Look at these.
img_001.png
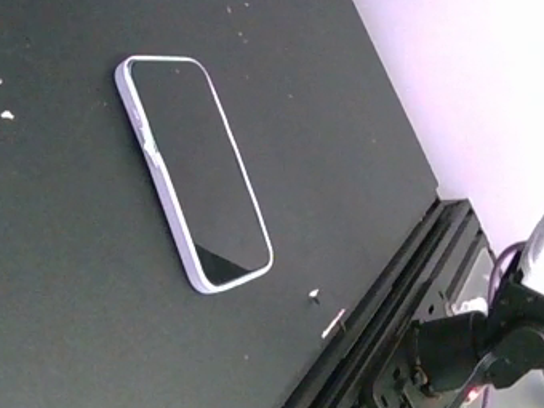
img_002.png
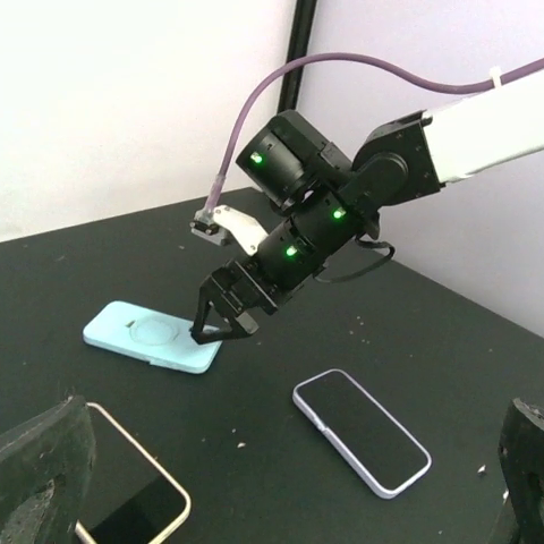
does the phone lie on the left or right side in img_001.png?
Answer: Left.
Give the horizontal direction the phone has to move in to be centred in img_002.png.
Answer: Left.
